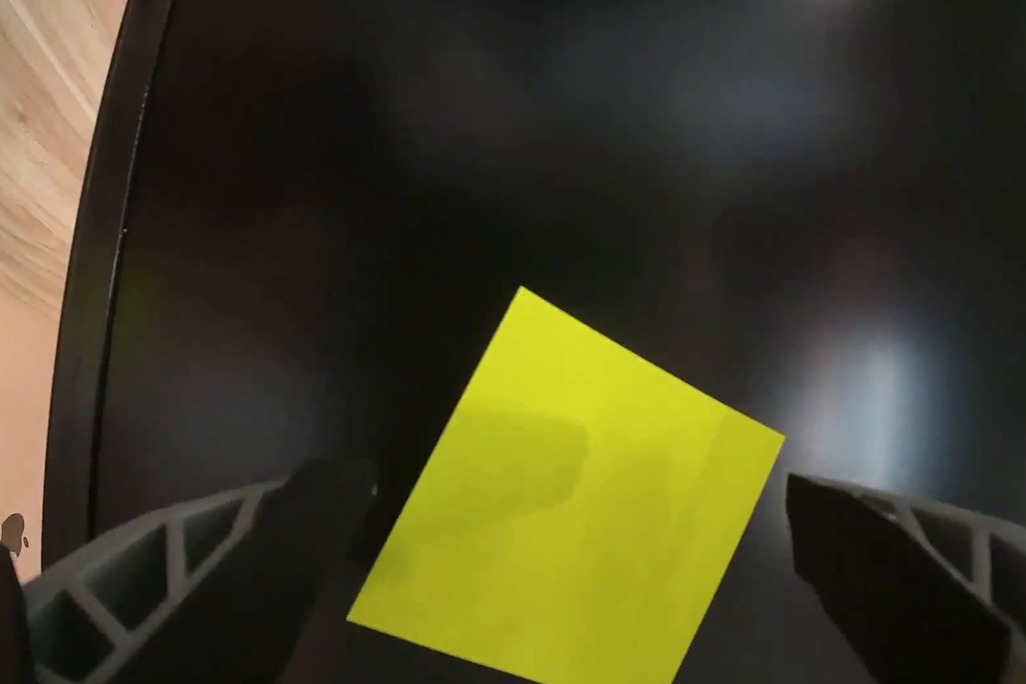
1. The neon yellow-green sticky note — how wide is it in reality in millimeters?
74mm
